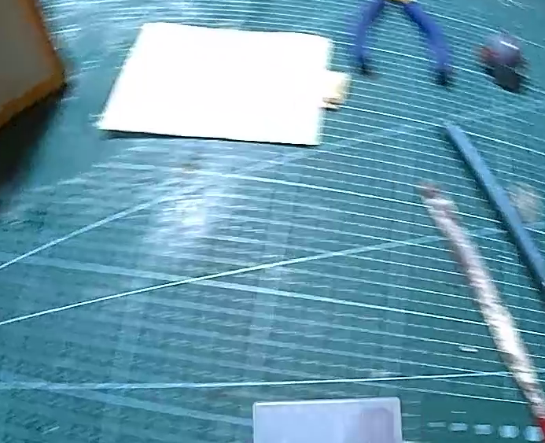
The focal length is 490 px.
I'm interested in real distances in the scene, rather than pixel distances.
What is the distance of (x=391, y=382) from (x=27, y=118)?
0.21 meters

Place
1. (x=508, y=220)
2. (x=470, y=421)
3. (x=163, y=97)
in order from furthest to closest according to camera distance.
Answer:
1. (x=163, y=97)
2. (x=508, y=220)
3. (x=470, y=421)

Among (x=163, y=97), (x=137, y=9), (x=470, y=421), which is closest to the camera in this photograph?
(x=470, y=421)

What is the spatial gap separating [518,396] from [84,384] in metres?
0.17

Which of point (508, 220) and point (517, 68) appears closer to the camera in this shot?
point (508, 220)

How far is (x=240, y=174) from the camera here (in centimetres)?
20.6

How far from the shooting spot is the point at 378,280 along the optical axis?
18.3 centimetres

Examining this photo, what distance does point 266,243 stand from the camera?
19.0cm

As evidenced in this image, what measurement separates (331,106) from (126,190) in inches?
3.93

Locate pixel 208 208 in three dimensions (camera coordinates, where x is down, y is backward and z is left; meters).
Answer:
(-0.006, -0.198, 0.026)

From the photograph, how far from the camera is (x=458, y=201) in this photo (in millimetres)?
201

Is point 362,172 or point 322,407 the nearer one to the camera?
point 322,407

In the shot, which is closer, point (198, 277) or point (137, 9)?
point (198, 277)

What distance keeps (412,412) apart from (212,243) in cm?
9.9

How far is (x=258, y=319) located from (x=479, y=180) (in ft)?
0.39

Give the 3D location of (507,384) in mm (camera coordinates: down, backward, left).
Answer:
(59, -162, -90)

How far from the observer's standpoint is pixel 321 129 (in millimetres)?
218

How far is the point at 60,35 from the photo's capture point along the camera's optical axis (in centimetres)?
26.0

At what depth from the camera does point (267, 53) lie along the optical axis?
243 millimetres

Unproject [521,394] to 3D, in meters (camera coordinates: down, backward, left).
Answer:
(0.063, -0.160, -0.096)

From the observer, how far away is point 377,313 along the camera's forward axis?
176 millimetres

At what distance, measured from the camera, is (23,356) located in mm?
168

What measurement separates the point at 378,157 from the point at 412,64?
0.230ft
